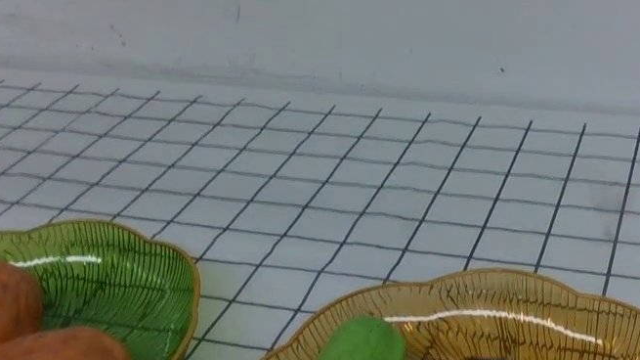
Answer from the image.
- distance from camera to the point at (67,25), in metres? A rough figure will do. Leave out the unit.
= 0.95
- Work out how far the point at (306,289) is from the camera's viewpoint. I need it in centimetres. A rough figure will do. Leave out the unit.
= 61
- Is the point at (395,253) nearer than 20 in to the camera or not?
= No
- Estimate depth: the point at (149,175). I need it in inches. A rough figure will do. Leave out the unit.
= 31
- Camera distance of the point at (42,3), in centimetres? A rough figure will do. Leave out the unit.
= 95
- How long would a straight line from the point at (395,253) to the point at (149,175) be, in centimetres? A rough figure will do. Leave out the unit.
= 25
